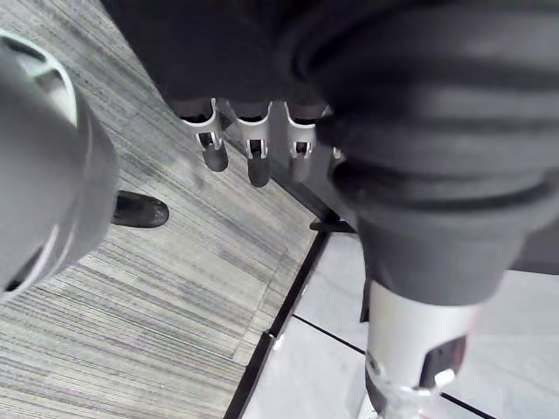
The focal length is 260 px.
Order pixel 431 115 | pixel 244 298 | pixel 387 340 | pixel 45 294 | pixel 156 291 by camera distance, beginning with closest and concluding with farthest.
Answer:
pixel 431 115, pixel 387 340, pixel 45 294, pixel 156 291, pixel 244 298

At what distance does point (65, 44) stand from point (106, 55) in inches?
2.63

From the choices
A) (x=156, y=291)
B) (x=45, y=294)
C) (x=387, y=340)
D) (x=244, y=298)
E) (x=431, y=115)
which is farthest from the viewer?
(x=244, y=298)

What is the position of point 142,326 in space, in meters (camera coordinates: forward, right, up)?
(0.571, -0.315, -0.228)

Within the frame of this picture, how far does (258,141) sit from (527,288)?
1.474 ft

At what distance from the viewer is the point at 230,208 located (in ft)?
2.207

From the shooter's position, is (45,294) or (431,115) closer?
(431,115)

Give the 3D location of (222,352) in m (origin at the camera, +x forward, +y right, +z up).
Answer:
(0.676, -0.167, -0.338)

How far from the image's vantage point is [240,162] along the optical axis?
68.3 centimetres

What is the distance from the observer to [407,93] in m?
0.040

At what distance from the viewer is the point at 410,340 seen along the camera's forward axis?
0.203ft

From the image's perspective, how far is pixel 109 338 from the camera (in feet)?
1.761

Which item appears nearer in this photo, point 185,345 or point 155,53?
point 155,53

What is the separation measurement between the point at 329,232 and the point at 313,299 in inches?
8.15

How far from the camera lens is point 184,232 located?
61.1 cm

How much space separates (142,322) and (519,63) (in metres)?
0.682

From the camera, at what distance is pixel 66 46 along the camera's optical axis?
47.1 cm

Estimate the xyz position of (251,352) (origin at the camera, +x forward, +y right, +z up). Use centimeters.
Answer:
(72.5, -9.7, -36.2)

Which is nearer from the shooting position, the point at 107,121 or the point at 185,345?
the point at 107,121

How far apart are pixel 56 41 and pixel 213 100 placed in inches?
23.41

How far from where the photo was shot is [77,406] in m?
0.508

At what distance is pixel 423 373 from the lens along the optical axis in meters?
0.064

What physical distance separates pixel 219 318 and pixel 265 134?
2.029 feet
